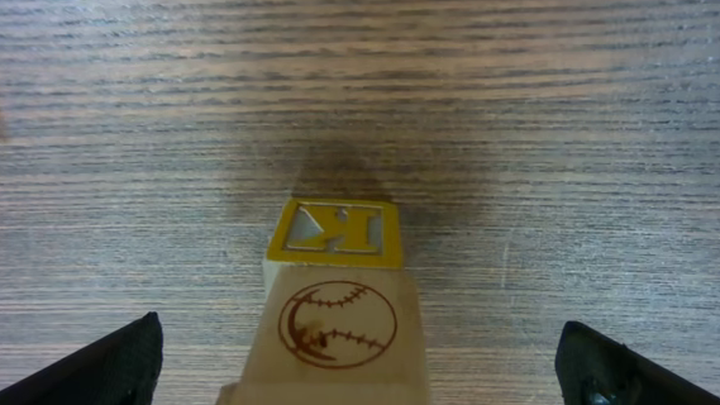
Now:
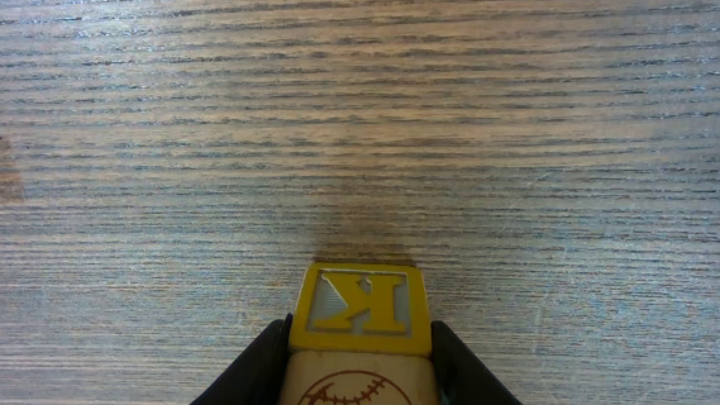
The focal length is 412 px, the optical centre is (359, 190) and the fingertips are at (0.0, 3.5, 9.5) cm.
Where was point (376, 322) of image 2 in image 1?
[350, 244]
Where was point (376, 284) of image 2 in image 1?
[352, 215]
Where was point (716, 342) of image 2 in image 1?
[673, 273]
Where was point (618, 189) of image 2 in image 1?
[578, 120]
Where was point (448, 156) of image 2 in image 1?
[415, 88]
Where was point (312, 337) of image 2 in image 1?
[288, 255]
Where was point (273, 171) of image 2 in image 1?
[249, 106]
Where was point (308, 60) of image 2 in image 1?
out of view
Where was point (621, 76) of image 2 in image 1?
[579, 6]
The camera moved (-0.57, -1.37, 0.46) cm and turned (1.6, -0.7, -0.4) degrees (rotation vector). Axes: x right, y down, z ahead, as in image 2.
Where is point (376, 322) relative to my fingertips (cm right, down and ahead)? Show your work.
Match in image 1: (350, 244)
Lens distortion: small
Without the rotation = (350, 244) rotated by (-1.6, 0.7, 0.4) degrees = (355, 256)
Shift in y = 256 − 322 = -66 px
Pixels from centre = 256 − 190 = 66 px
Depth = (focal length × move down − pixels from centre × move ahead) / shift = (412 × (-1.37) − 66 × 0.46) / (-66) = (-564.44 − 30.36) / (-66) = -594.8 / (-66) = 9.0 cm
Right of the camera = (x − centre x) × depth / focal length = (376 − 359) × 9.0 / 412 = 0.4 cm
Down from the camera = (y − centre y) × depth / focal length = (322 − 190) × 9.0 / 412 = 2.9 cm
Offset = (right, down, depth) − fingertips = (0.4, 2.9, 9.0) − (0.0, 3.5, 9.5) = (0.4, -0.6, -0.5) cm
Between the fingers? yes
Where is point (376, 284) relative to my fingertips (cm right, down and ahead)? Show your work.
Match in image 1: (352, 215)
Lens distortion: small
Without the rotation = (352, 215) rotated by (-1.6, 0.7, 0.4) degrees = (357, 227)
Shift in y = 227 − 284 = -57 px
Pixels from centre = 227 − 190 = 37 px
Depth = (focal length × move down − pixels from centre × move ahead) / shift = (412 × (-1.37) − 37 × 0.46) / (-57) = (-564.44 − 17.02) / (-57) = -581.46 / (-57) = 10.2 cm
Right of the camera = (x − centre x) × depth / focal length = (376 − 359) × 10.2 / 412 = 0.4 cm
Down from the camera = (y − centre y) × depth / focal length = (284 − 190) × 10.2 / 412 = 2.3 cm
Offset = (right, down, depth) − fingertips = (0.4, 2.3, 10.2) − (0.0, 3.5, 9.5) = (0.4, -1.2, 0.7) cm
Between the fingers? maybe
